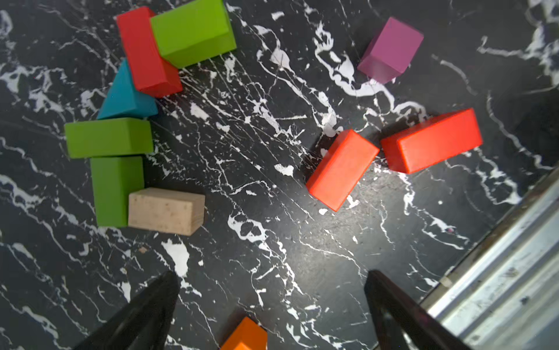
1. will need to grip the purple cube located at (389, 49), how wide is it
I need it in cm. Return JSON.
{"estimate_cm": 3.2}
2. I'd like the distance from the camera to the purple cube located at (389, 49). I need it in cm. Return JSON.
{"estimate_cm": 14.6}
